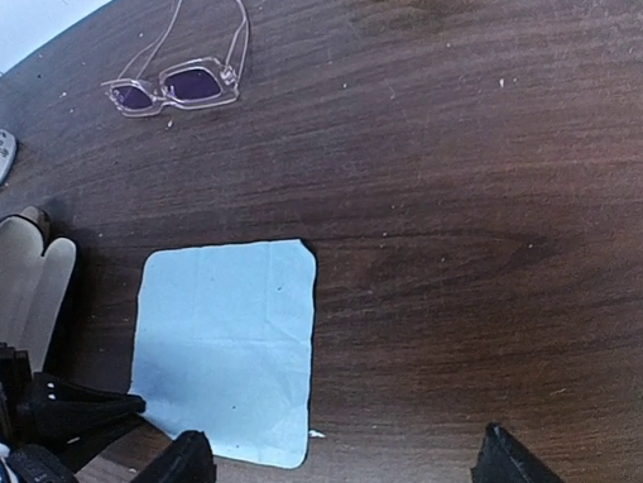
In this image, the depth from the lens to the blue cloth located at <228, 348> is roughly 254 mm.
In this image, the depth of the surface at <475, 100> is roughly 242 mm.
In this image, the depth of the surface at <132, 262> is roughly 311 mm.
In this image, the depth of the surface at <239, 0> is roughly 372 mm.
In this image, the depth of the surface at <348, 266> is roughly 241 mm.
